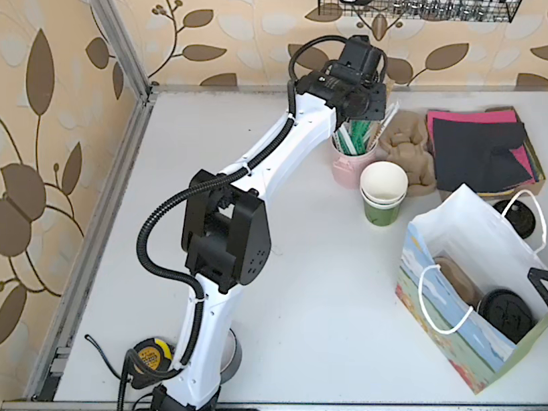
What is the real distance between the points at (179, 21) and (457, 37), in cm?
64.0
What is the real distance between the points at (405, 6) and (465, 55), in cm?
33.7
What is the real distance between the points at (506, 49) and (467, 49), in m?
0.09
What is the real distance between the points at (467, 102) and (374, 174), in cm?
41.5
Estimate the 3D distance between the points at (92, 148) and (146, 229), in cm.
61.7
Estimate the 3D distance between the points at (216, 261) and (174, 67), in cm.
74.9
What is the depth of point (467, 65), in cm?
120.6
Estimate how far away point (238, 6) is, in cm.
108.3
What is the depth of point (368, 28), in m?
1.13
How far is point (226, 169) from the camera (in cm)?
58.3
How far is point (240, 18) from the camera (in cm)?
110.1
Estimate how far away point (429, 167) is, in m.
1.01
